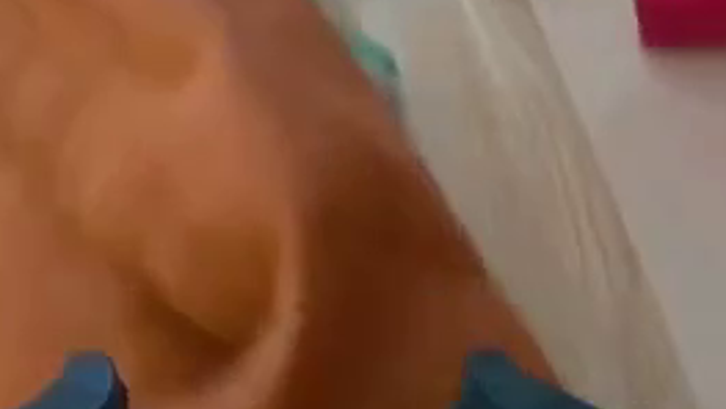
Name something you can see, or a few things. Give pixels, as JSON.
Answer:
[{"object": "orange cloth", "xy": [142, 236]}]

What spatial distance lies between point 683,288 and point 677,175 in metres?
0.029

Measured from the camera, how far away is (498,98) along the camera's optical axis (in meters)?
0.238

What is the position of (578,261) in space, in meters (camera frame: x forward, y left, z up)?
(0.213, -0.047, -0.013)

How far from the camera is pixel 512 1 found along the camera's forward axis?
0.830 ft

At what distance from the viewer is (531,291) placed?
21.0 cm

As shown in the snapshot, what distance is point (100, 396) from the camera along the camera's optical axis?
0.088 metres

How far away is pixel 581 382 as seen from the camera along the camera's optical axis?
0.199 m

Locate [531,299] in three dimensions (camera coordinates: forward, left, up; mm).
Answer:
(209, -37, -22)

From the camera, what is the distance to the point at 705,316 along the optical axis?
203 mm

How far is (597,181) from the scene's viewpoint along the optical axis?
22.3 cm

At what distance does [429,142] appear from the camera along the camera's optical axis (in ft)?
0.766

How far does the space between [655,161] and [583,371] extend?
0.181 feet

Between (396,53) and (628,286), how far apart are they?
0.087 meters
